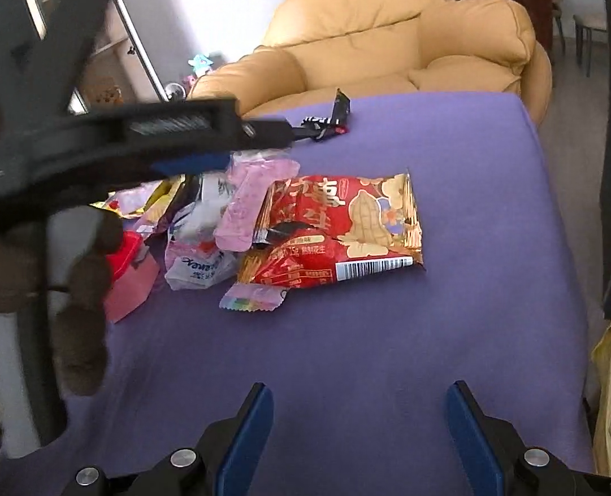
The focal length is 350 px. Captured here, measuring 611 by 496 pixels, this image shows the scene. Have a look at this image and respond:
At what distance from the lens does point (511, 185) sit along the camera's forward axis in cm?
19.3

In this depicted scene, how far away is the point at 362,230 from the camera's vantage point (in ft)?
0.56

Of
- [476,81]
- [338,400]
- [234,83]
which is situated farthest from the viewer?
[234,83]

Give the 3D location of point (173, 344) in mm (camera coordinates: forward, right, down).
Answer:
(187, -78, 53)

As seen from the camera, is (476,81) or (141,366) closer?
(141,366)

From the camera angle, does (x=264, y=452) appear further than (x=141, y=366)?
No

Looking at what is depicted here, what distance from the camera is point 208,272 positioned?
0.21 metres

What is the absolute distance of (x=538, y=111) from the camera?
47.4cm

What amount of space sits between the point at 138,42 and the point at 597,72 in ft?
10.10

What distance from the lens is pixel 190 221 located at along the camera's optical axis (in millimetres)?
196

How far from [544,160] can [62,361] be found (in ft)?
1.05

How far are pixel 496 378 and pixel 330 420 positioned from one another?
0.216 ft

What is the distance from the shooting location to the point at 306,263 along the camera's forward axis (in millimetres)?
161

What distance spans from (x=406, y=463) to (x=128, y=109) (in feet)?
0.51

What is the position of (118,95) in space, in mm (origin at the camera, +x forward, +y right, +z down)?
(1668, -1087, -900)

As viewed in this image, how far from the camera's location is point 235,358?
0.16 m

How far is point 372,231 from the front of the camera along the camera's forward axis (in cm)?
17.1
